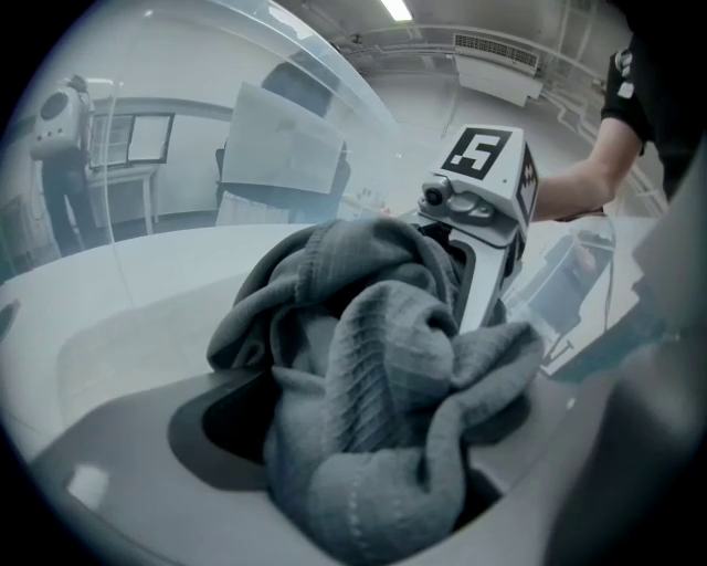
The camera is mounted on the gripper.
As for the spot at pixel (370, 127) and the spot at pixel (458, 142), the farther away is the spot at pixel (370, 127).
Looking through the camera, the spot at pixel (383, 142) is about 2.12 m away.
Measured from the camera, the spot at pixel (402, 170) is 2.13 m away.
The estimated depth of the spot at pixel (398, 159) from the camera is 2.11 m.
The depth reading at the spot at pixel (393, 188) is 2.28 m.
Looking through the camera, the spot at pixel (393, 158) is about 2.13 m away.
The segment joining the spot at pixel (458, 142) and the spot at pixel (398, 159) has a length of 2.64 m.
